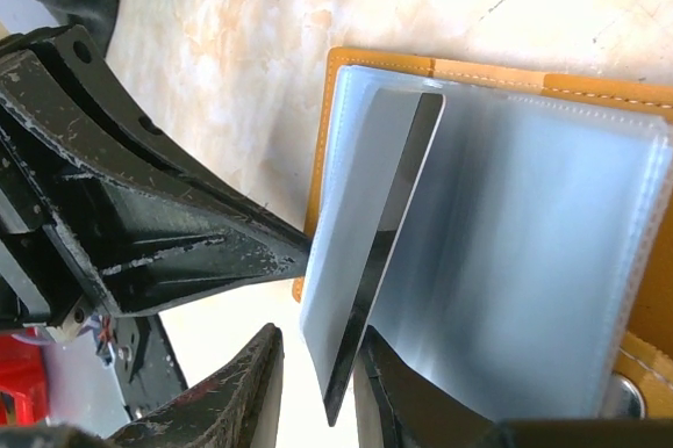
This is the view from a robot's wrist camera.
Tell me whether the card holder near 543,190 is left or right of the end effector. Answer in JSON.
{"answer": "right"}

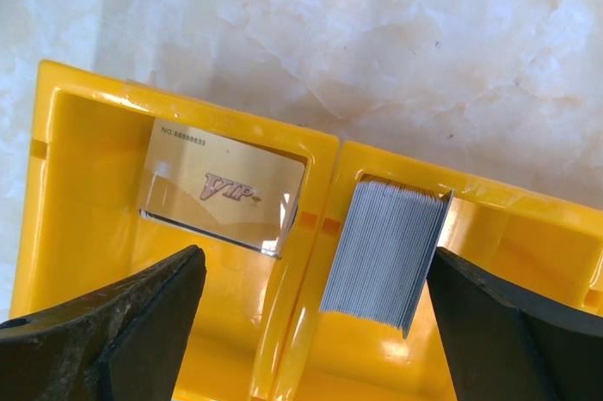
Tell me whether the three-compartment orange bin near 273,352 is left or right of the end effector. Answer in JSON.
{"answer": "left"}

